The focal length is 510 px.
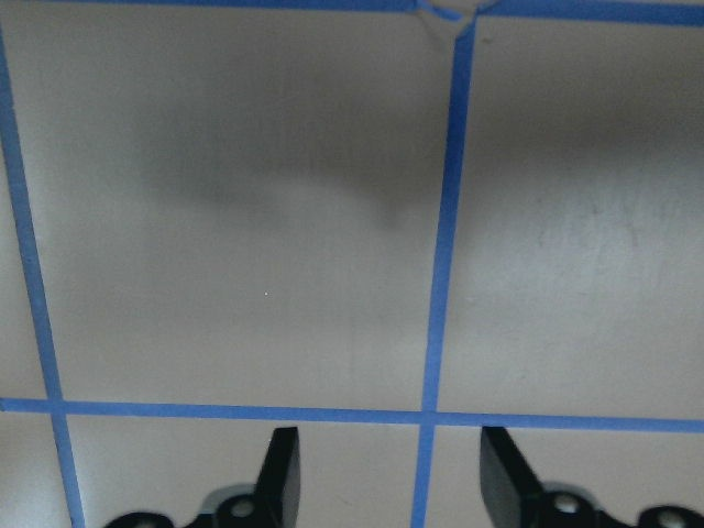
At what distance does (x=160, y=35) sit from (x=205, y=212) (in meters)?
0.092

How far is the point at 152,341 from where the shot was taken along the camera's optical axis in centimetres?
31.2

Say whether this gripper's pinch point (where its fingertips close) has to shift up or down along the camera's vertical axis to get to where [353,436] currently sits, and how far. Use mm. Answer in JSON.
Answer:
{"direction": "down", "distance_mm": 56}

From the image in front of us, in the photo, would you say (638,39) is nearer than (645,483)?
Yes

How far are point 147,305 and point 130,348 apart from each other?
0.106 ft

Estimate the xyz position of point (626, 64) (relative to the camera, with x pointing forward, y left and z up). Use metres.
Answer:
(0.261, -0.139, 0.103)

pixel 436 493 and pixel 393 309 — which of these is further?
pixel 436 493

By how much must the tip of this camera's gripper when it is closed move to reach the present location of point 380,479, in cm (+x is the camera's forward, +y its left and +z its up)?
(18.8, -0.4, -8.9)

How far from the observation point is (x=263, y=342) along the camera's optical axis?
31.3cm

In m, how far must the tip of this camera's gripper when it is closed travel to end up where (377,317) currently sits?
0.150

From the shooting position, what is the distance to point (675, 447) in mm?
342

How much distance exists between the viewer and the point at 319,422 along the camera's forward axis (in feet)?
1.092

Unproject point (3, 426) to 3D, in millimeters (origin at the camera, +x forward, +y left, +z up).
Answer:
(331, 231, -107)

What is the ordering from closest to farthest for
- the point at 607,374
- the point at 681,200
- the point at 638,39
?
the point at 638,39
the point at 681,200
the point at 607,374

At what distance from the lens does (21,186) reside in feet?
0.918

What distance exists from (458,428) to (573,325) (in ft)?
0.327

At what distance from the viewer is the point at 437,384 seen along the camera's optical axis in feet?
1.062

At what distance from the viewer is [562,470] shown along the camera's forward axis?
34.7 cm

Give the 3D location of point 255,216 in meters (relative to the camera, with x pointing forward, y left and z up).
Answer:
(0.286, 0.057, 0.027)

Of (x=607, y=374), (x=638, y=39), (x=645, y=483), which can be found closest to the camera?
(x=638, y=39)

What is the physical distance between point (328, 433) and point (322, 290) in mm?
102

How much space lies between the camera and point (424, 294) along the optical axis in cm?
30.3

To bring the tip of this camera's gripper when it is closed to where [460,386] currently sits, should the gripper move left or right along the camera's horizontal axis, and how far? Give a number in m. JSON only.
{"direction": "right", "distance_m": 0.054}

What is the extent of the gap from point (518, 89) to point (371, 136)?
80mm

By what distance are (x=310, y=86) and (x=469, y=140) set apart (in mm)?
88

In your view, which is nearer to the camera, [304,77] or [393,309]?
[304,77]

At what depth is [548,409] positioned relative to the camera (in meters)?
0.331
